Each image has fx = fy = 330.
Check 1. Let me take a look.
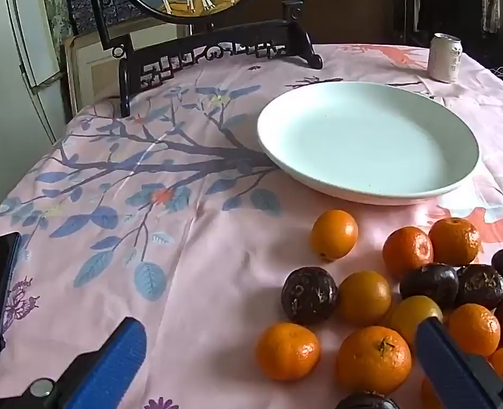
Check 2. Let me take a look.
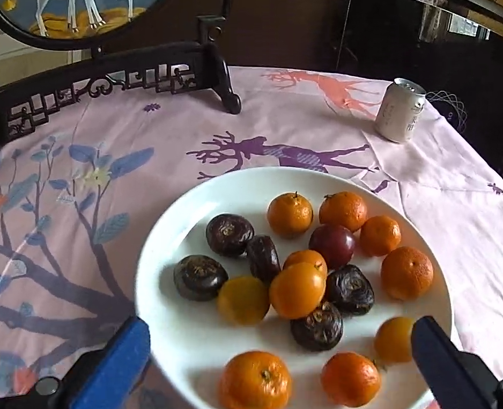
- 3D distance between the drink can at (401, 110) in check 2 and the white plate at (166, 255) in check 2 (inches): 15.0
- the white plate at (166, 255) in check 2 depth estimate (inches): 10.1
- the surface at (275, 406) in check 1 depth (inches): 6.6
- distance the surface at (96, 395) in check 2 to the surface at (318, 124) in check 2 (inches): 18.0
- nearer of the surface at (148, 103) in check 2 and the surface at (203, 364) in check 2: surface at (203, 364) in check 2
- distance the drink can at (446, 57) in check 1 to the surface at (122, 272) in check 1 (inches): 24.2
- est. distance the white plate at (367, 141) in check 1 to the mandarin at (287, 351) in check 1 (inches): 10.9
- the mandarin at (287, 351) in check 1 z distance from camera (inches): 6.7
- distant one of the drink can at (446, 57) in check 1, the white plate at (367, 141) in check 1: drink can
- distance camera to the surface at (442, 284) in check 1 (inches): 7.3
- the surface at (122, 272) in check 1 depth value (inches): 10.4
